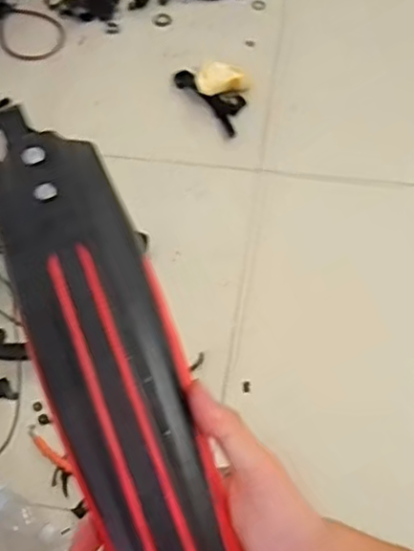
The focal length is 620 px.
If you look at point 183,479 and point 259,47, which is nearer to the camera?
point 183,479

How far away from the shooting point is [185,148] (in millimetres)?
1513

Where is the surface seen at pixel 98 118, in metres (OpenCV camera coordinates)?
(-0.275, -0.399, 1.616)

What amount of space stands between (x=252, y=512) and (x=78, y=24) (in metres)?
1.67

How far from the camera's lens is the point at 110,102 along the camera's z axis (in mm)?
1617

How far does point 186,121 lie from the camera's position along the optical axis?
1.53m

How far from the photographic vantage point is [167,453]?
0.32 metres

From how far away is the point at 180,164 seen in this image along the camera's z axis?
1483 mm

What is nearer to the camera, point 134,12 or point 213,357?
point 213,357

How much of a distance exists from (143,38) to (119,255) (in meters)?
1.45

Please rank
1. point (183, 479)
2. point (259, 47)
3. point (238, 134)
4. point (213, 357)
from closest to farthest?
point (183, 479), point (213, 357), point (238, 134), point (259, 47)

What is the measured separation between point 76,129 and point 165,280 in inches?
21.02

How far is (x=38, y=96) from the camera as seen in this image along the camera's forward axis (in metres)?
1.66

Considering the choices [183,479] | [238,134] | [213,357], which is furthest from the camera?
[238,134]

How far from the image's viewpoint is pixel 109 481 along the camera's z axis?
0.32 meters

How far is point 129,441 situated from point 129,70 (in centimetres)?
145.4

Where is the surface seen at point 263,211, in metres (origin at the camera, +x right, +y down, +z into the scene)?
(0.128, -0.144, 1.419)

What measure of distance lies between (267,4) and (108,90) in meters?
0.51

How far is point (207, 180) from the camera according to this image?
1.45 meters

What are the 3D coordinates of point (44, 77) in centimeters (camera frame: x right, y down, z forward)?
(-42.9, -52.1, 168.6)

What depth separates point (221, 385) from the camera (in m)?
1.18

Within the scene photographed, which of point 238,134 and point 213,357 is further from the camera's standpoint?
point 238,134

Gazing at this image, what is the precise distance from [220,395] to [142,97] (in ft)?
2.67
